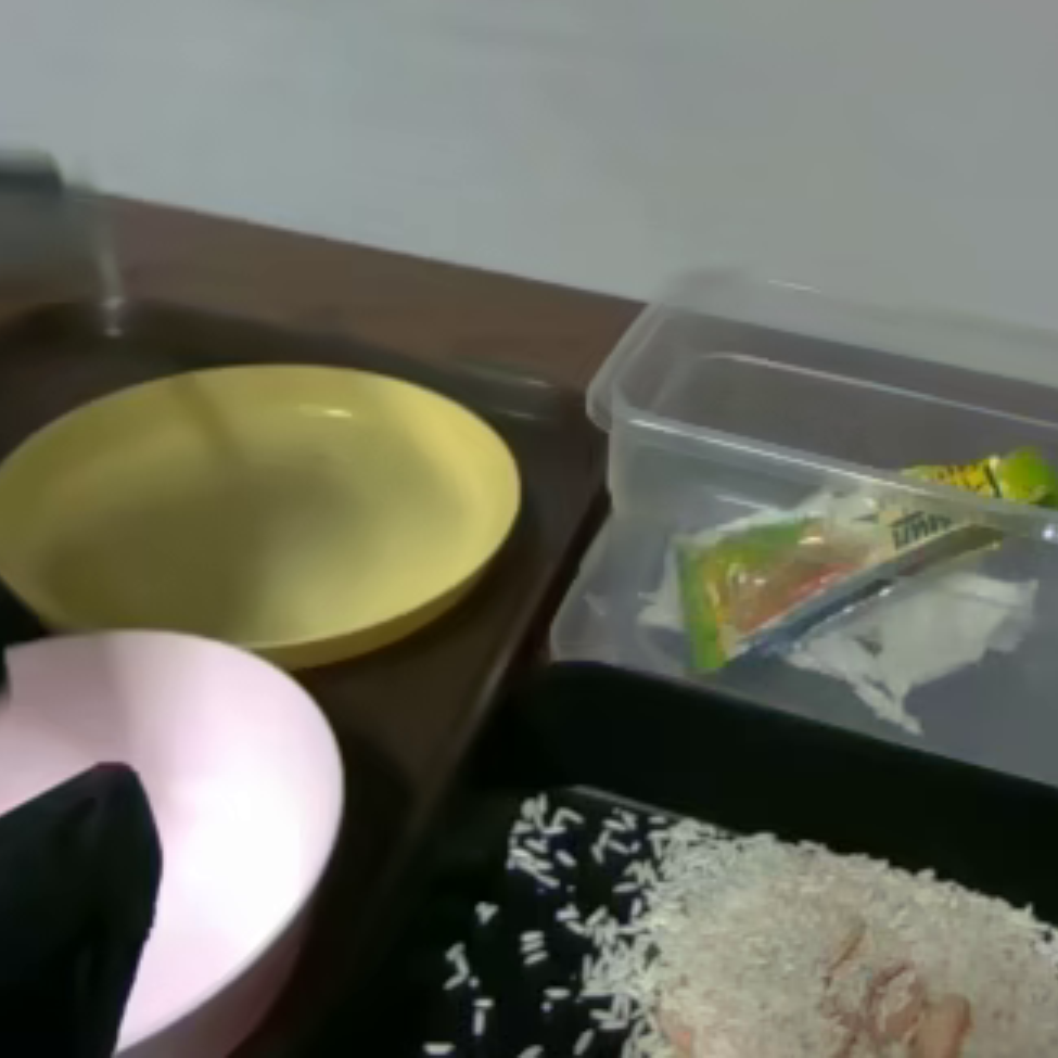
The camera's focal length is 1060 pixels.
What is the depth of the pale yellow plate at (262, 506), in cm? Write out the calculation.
Physical size ~ 18.3 cm
Edge pixels: (4, 464), (495, 548)
Apparent size = sqrt((495 - 4)**2 + (548 - 464)**2) = 498 px
Depth = focal length * physical size / apparent size = 1060 * 18.3 / 498 = 39.0 cm
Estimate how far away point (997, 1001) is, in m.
0.26
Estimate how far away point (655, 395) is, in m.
0.35
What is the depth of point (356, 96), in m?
0.61
